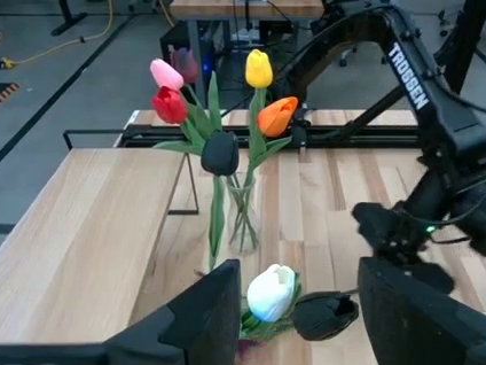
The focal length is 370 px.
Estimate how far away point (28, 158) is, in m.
2.277
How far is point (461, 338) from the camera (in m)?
0.061
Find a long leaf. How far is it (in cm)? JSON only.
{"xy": [214, 109], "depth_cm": 54.1}
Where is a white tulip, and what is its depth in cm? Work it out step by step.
Pixel: (271, 290)
Opposite edges: (262, 321), (278, 264)
Span in pixels = sqrt((278 - 262)**2 + (321 - 264)**2) = 59 px
Physical span ~ 4.5 cm
Distance = focal length * physical span / span in pixels = 370 * 4.5 / 59 = 28.2 cm
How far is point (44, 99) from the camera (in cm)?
287.2
